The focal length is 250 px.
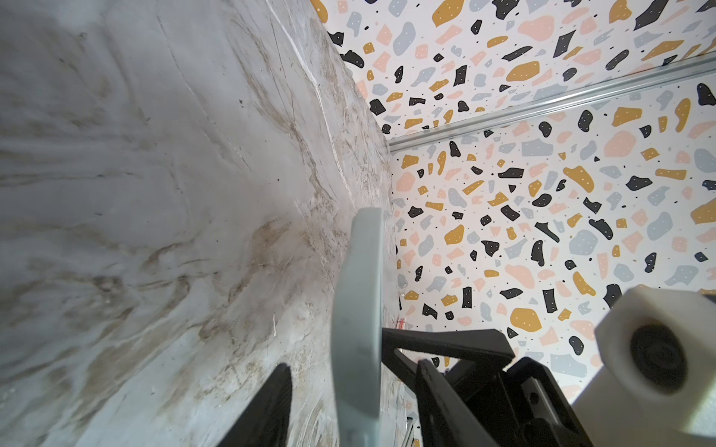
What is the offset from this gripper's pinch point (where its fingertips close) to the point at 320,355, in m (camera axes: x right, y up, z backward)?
(-0.037, -0.077, -0.193)

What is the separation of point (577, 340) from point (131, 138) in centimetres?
83.5

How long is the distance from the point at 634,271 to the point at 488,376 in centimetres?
69.2

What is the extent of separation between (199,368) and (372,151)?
0.49 metres

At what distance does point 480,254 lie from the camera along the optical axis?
0.68m

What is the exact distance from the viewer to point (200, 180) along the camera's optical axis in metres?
0.17

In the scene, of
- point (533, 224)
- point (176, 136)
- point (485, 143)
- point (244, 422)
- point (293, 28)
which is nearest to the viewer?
point (244, 422)

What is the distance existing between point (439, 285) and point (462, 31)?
1.766ft

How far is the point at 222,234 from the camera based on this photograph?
18.2cm

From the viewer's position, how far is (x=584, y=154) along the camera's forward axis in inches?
24.23

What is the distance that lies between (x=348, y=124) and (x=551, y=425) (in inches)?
16.83

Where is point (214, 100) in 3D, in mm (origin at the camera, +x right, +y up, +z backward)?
(-103, 94, -186)

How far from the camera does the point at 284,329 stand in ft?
0.77

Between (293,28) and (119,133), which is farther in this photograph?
(293,28)

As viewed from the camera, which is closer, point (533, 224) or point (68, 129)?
point (68, 129)

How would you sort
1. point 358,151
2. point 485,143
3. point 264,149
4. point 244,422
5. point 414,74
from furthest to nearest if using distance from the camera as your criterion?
point 485,143
point 414,74
point 358,151
point 264,149
point 244,422

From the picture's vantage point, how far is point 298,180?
27.8 cm

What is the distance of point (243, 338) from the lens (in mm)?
191

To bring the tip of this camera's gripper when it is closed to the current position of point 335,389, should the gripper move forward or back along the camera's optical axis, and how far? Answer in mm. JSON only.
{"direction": "back", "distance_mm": 23}

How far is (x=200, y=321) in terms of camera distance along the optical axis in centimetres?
16.1

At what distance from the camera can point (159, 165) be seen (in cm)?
14.7

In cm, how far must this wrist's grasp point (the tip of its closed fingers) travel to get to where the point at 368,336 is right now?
3.7

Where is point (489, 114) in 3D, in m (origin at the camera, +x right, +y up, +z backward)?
(0.364, 0.303, -0.672)

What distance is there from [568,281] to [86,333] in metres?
0.81

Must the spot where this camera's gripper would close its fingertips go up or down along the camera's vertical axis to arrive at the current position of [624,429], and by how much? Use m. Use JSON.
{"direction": "down", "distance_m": 0.020}

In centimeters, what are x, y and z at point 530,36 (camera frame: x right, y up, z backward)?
(32.9, 34.6, -46.7)

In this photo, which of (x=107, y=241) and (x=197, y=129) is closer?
(x=107, y=241)
